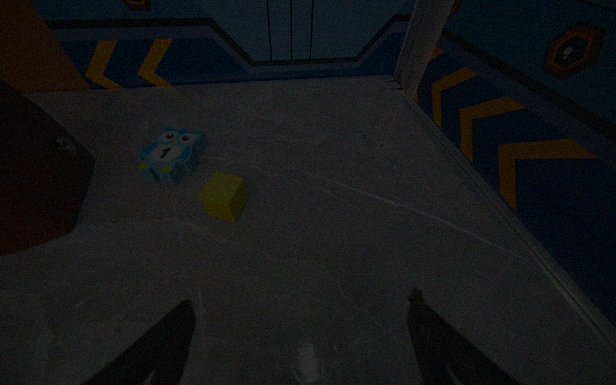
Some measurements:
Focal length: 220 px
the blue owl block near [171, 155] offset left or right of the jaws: left 5.5 inches
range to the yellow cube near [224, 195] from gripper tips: 4.8 inches
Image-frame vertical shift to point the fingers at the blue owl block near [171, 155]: up
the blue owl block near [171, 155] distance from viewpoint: 9.0 inches
